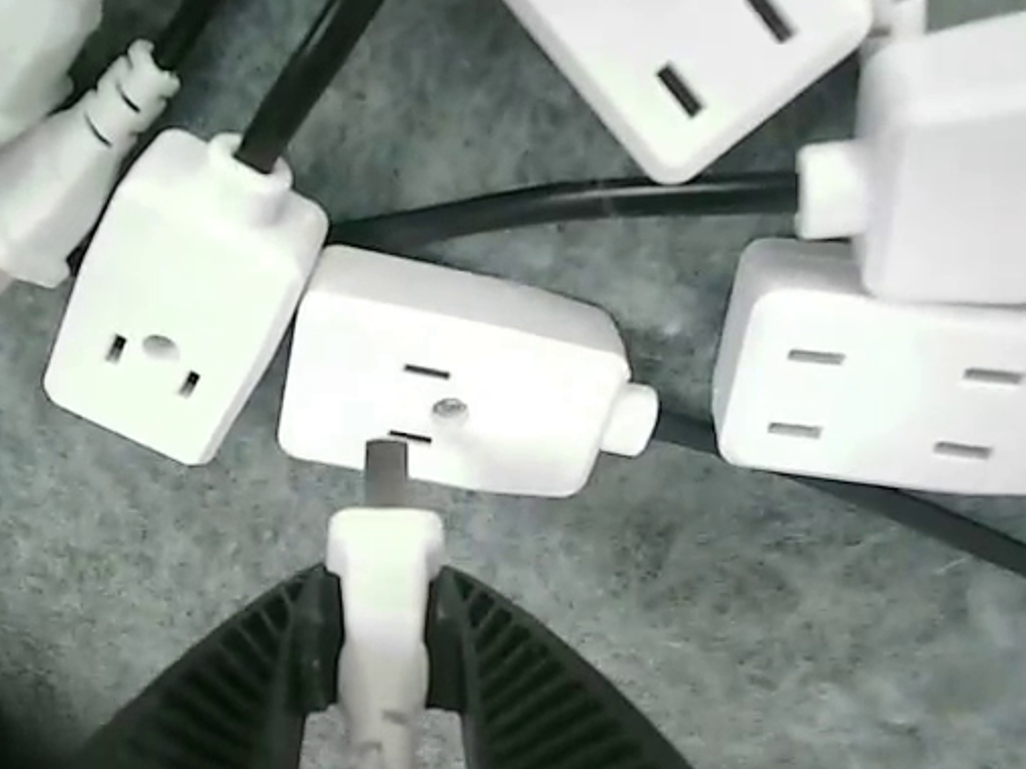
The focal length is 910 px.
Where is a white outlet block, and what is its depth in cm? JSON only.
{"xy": [458, 371], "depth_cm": 14.0}
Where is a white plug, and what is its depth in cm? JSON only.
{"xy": [381, 559], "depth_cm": 12.2}
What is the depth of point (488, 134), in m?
0.136
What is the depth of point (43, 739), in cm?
25.2
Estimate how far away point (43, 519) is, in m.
0.203
